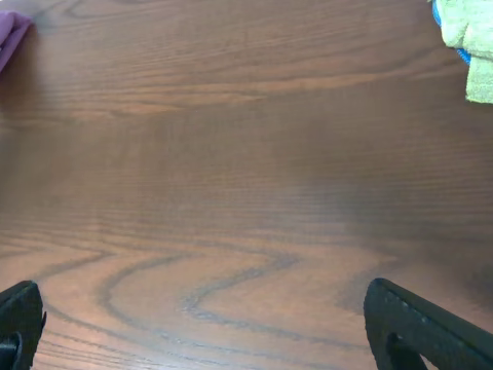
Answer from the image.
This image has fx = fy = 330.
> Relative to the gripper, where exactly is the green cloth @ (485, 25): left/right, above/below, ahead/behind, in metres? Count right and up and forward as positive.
[0.245, 0.077, 0.245]
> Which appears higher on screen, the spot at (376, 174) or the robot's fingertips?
the spot at (376, 174)
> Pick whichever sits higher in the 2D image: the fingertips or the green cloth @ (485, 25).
the green cloth @ (485, 25)
